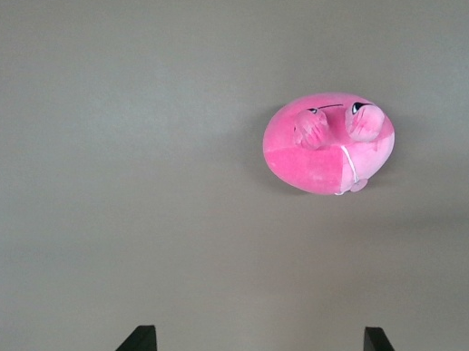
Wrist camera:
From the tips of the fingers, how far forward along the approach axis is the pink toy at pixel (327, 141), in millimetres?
289 mm
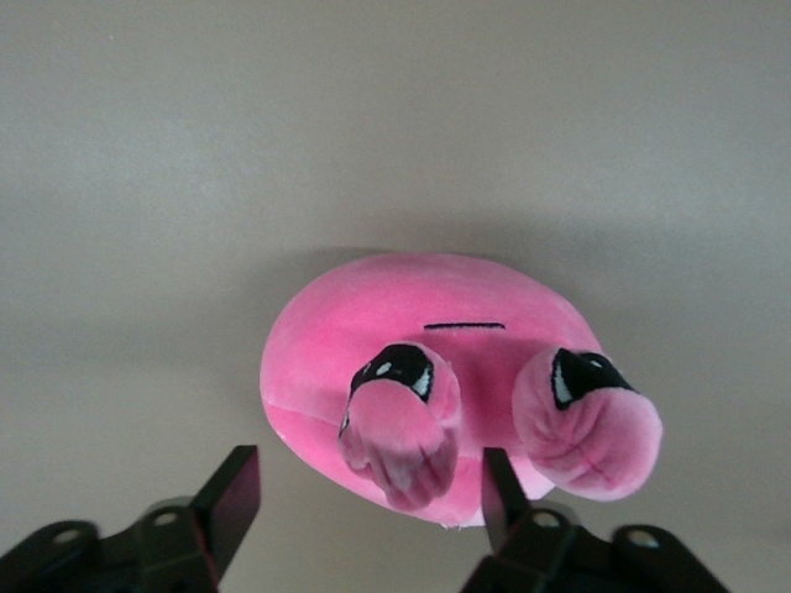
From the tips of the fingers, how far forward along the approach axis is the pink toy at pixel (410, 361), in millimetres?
10 mm
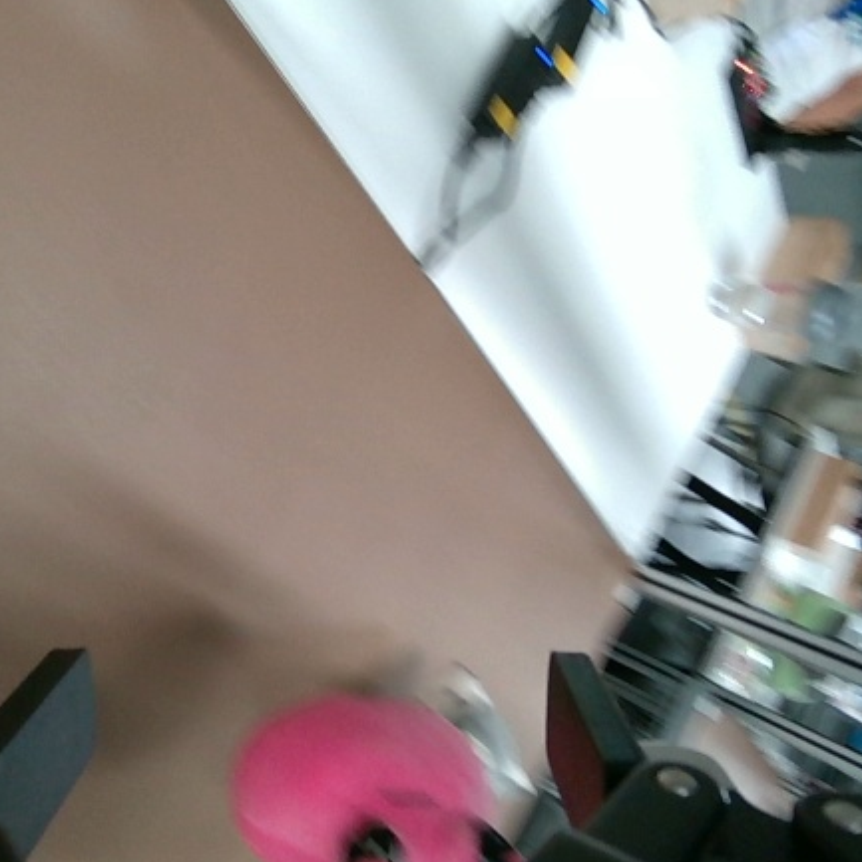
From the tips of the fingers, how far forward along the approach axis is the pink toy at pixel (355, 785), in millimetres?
333 mm
